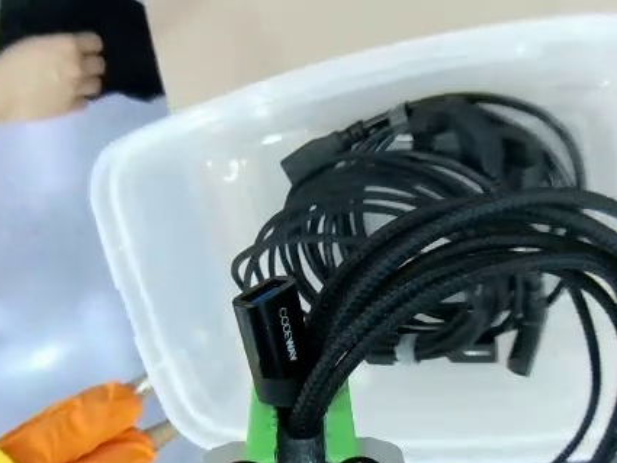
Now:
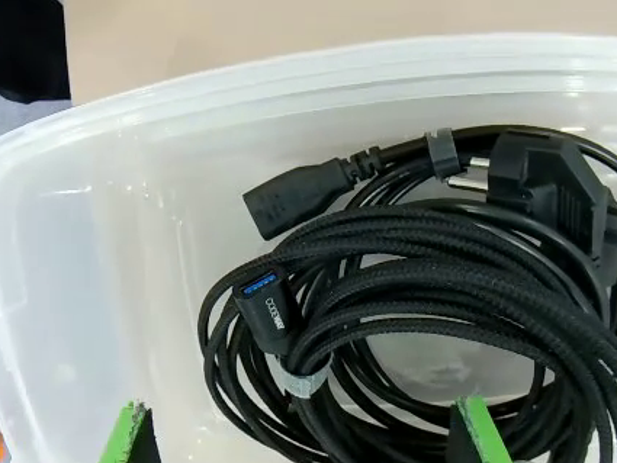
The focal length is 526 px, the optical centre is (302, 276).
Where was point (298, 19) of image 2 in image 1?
[309, 37]
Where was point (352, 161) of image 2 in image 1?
[346, 132]
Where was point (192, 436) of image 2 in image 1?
hidden
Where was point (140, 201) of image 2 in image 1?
[219, 171]
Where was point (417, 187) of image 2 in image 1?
[388, 142]
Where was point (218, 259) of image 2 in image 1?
[273, 201]
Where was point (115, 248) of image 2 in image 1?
[205, 204]
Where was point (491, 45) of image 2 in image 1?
[364, 58]
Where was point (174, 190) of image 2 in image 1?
[242, 162]
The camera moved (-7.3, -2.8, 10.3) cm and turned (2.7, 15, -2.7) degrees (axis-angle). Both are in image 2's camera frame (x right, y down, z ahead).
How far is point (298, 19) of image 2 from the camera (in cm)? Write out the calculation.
In image 1: (309, 37)
Lens distortion: too large to triangulate
Estimated depth ≈ 22.4 cm
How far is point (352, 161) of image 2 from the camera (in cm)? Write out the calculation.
In image 1: (346, 132)
Lens distortion: small
With the camera's turn undone = (346, 132) rotated by (-2.7, -15, 2.7) degrees = (214, 156)
Shift in x = 214 − 352 = -138 px
Pixels from centre = 214 − 302 = -88 px
Depth = (focal length × move right − pixels from centre × move ahead) ÷ shift = (526 × (-7.3) − (-88) × 10.3) ÷ (-138) = (-3839.8 − (-906.4)) ÷ (-138) = -2933.4 ÷ (-138) = 21.3 cm
